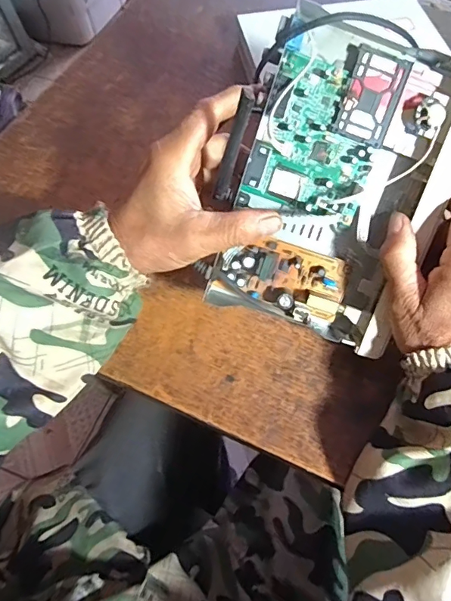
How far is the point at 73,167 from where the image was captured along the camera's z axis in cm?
46.5

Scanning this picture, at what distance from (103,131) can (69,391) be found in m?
0.274

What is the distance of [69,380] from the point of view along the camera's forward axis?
0.356 metres

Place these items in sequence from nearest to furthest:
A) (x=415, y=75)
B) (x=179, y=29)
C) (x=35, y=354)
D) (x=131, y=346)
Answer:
(x=415, y=75), (x=35, y=354), (x=131, y=346), (x=179, y=29)

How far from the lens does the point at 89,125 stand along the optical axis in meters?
0.480

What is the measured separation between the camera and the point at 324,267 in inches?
13.64

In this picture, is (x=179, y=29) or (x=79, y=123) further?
(x=179, y=29)

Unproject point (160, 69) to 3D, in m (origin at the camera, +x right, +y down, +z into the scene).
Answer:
(-0.074, -0.268, 0.514)

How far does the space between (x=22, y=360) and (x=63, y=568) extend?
0.320m

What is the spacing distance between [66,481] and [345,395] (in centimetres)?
39.2

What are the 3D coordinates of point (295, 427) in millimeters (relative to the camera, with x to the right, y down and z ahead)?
(55, 95, 349)

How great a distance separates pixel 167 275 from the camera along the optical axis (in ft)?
1.335

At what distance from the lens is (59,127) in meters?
0.485

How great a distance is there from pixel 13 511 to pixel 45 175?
18.18 inches

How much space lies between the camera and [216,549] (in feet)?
1.774

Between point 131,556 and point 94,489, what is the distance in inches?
4.05

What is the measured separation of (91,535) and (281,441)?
12.03 inches

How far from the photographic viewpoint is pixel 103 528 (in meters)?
0.527

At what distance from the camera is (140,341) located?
38.4 cm

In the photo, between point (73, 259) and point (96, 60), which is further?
point (96, 60)

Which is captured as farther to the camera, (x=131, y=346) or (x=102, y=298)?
(x=131, y=346)

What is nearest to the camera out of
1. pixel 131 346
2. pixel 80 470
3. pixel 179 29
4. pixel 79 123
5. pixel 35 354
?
pixel 35 354

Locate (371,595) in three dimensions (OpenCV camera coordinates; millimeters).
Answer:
(94, 186, 292)
